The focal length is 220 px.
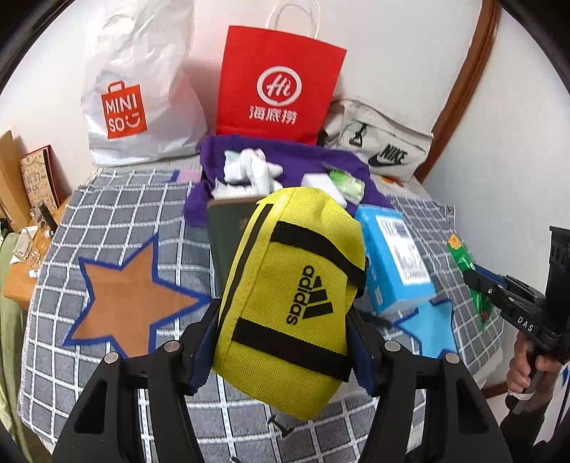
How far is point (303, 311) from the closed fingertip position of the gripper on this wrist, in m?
0.044

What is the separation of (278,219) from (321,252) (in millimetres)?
23

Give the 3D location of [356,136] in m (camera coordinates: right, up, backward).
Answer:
(0.177, 0.264, -0.449)

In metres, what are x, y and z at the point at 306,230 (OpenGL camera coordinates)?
(0.011, 0.007, -0.095)

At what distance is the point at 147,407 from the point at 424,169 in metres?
0.979

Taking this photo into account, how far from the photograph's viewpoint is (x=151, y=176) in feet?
1.072

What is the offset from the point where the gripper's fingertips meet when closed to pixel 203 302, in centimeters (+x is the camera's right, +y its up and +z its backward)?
(-8.6, -2.7, -9.8)

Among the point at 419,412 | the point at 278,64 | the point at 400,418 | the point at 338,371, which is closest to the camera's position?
the point at 400,418

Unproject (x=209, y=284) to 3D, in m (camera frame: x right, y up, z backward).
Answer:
(-0.085, -0.042, -0.245)

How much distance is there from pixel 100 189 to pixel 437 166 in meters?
0.991

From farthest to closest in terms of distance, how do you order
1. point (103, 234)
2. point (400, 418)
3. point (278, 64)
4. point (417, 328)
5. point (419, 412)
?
point (278, 64) > point (417, 328) > point (103, 234) > point (419, 412) > point (400, 418)

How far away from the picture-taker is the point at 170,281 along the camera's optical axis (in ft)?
0.756

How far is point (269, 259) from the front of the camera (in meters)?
0.092

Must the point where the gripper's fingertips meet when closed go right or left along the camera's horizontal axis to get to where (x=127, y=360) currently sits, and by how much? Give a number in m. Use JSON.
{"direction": "left", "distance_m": 0.063}

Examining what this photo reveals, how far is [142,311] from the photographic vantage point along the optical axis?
0.202 metres

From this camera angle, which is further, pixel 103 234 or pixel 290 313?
pixel 103 234

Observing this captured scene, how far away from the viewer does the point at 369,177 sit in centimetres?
43.2

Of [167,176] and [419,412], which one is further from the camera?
[167,176]

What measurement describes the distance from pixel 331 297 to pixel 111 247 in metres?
0.293

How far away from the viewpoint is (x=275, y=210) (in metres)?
0.098

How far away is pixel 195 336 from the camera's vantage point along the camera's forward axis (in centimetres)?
8.0

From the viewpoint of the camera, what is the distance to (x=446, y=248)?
410mm

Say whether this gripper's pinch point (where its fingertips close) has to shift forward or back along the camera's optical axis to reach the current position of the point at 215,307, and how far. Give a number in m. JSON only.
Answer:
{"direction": "back", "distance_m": 0.030}

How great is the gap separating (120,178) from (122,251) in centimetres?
16.8

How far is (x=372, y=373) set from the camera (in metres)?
0.065

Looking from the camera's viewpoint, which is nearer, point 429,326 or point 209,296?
point 209,296

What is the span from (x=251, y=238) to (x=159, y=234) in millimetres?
229
